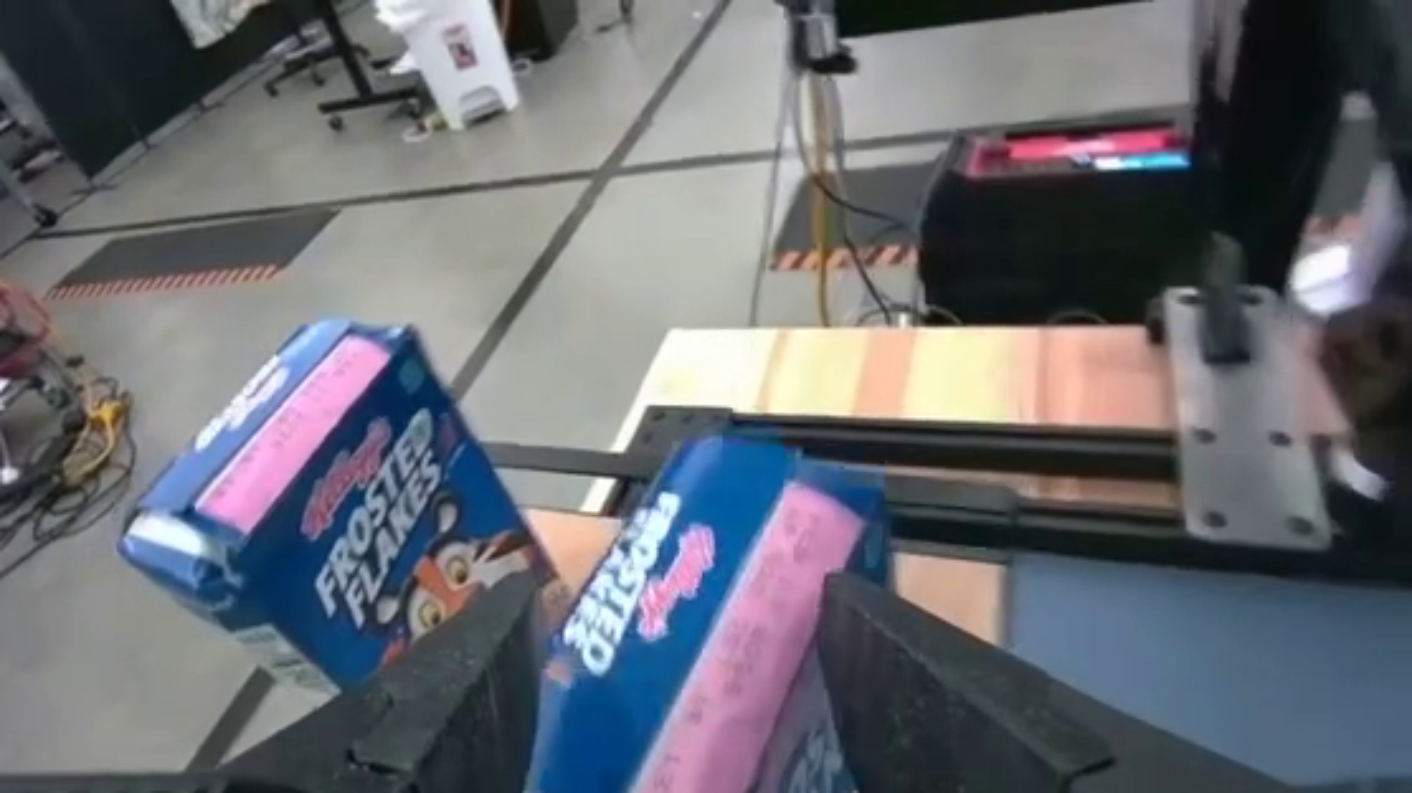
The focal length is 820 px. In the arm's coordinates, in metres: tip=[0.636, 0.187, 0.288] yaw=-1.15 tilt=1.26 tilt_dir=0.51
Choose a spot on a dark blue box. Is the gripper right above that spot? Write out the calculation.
Dark blue box: at (716, 662)
Going straight down, the gripper lands at: (688, 617)
Error right in the picture ≈ 0.003 m
Error up in the picture ≈ -0.007 m
Picture right, in the arm's axes = (cos(yaw), sin(yaw)) = (cos(-1.15), sin(-1.15)) = (0.408, -0.913)
Picture up, in the arm's axes = (-sin(yaw), cos(yaw)) = (0.913, 0.408)
Move = error right * picture right + error up * picture up = 0.003 * (0.408, -0.913) + (-0.007) * (0.913, 0.408) = (-0.005, -0.006) m
New position = tip + move = (0.636, 0.187) + (-0.005, -0.006) = (0.631, 0.181) m
Length of the move = sqrt((-0.005)^2 + (-0.006)^2) = 0.008 m
Lined up (within 0.02 m)? 0.008 < 0.02, so yes
